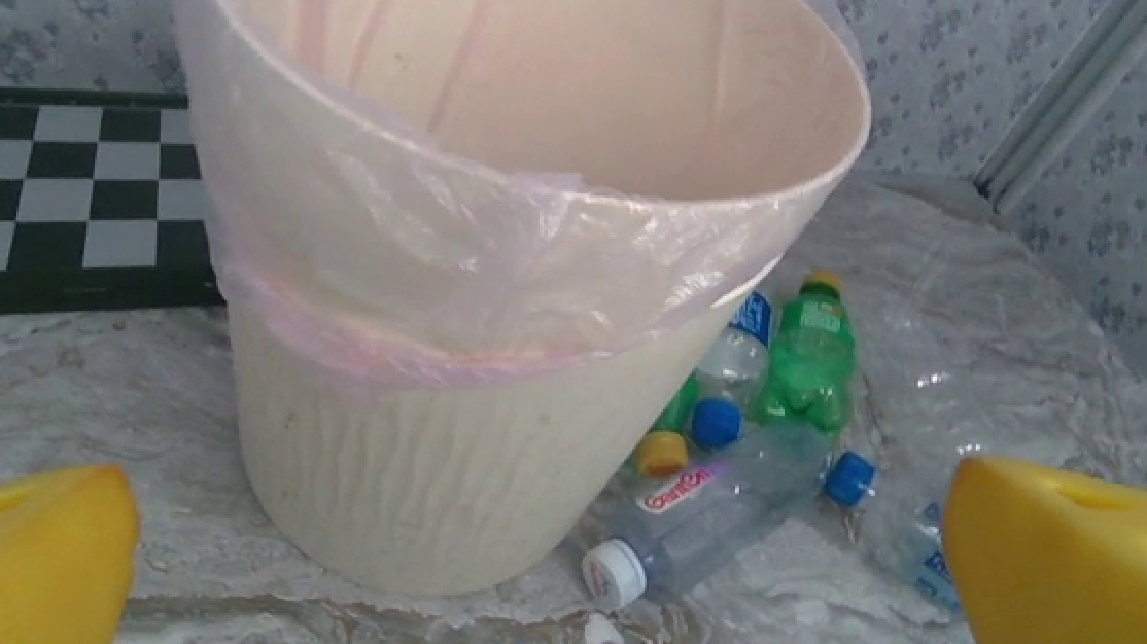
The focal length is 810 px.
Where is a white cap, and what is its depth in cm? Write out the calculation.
Pixel: (612, 568)
Opposite edges: (595, 547), (631, 602)
Apparent span = sqrt((631 - 595)^2 + (602 - 547)^2) = 66 px
Physical span: about 3.2 cm
Depth = focal length * physical span / apparent span = 810 * 3.2 / 66 = 39.3 cm
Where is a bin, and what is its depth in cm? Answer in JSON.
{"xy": [517, 126], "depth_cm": 49.8}
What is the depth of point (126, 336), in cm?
49.5
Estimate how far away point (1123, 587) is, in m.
0.066
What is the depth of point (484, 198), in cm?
21.3
